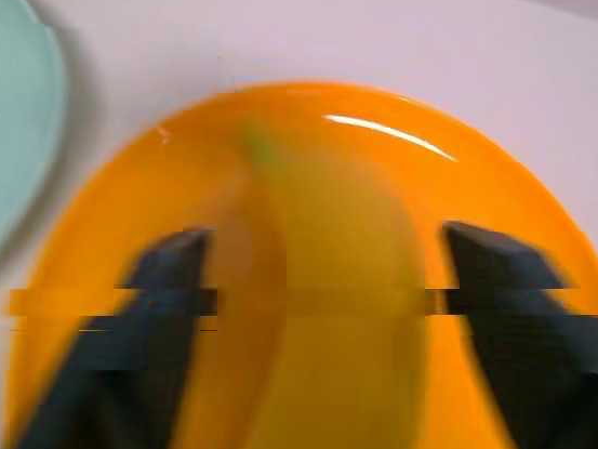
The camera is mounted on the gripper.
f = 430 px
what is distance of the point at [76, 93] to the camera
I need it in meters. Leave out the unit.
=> 0.172
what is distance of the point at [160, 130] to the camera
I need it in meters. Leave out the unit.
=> 0.158
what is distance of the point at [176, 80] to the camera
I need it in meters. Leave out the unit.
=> 0.186
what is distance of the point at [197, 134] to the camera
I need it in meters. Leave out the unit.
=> 0.163
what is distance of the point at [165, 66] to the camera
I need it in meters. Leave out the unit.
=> 0.189
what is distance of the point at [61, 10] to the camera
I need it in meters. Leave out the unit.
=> 0.190
